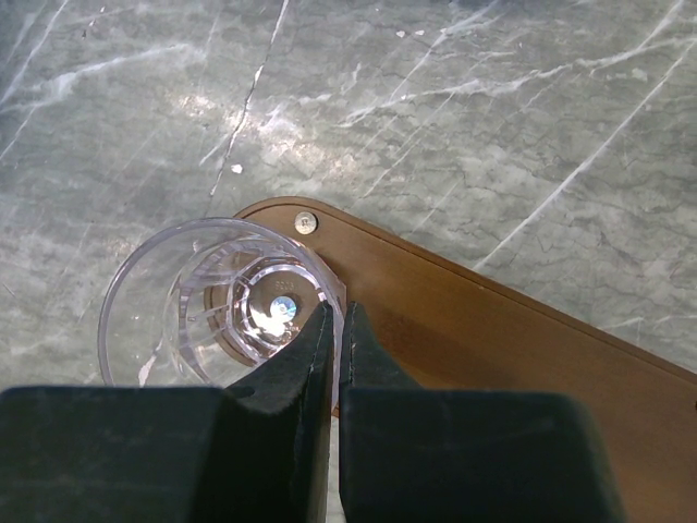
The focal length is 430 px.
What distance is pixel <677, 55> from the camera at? 229 mm.
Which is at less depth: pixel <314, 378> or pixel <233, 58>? Pixel <314, 378>.
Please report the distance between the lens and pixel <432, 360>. 224 mm.
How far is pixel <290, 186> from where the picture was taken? 252 mm.
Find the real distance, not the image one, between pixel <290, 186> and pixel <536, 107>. 146 mm.
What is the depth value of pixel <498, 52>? 238 mm.
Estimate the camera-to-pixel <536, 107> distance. 237 mm.
